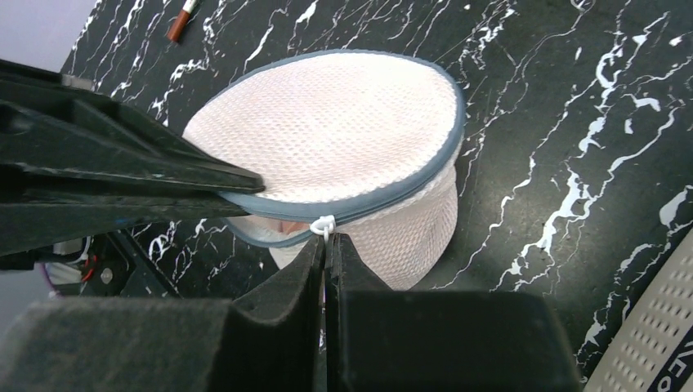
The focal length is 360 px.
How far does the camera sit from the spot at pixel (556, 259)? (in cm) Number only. 26.3
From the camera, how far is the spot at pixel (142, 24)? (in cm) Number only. 49.8
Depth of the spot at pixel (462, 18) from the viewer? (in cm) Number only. 31.6
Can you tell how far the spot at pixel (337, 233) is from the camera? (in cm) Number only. 14.4
